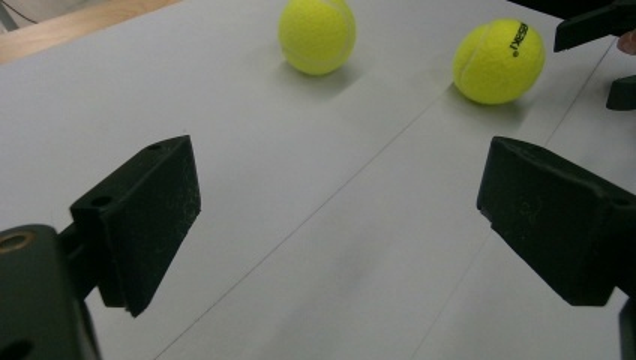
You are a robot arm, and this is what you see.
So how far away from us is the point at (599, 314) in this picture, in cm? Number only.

18.2

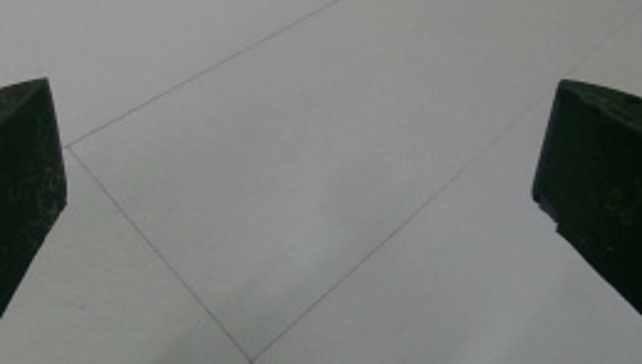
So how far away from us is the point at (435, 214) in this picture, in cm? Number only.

17.4

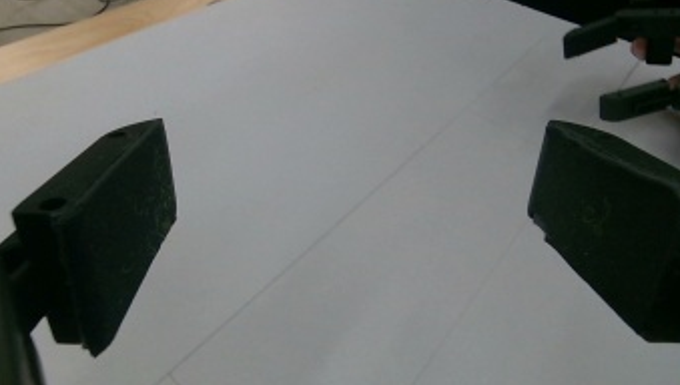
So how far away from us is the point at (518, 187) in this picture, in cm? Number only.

32.3

